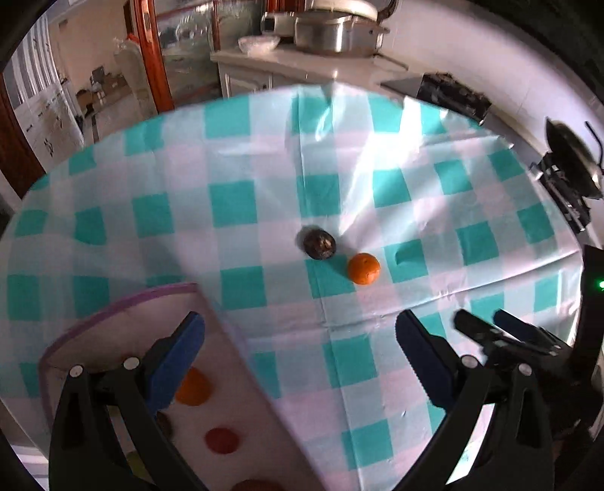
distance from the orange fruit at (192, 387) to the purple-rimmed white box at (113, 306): 11.2 centimetres
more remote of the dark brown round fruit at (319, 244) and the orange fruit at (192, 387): the dark brown round fruit
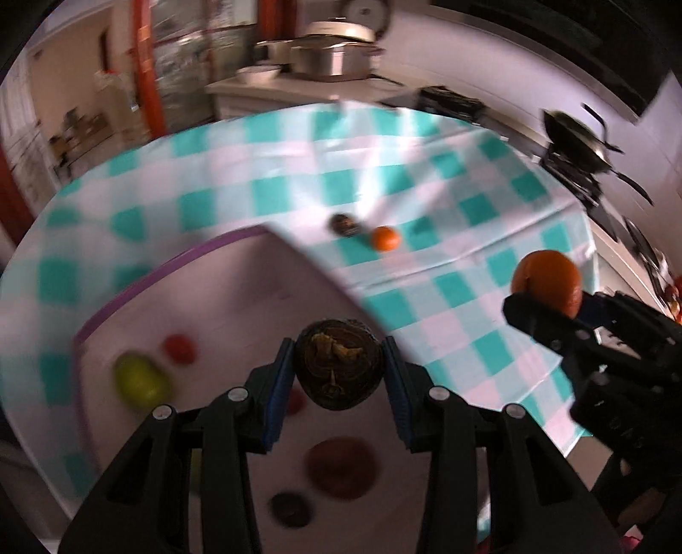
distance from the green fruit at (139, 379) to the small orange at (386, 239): 36.8 centimetres
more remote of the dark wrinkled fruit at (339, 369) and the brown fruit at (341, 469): the brown fruit
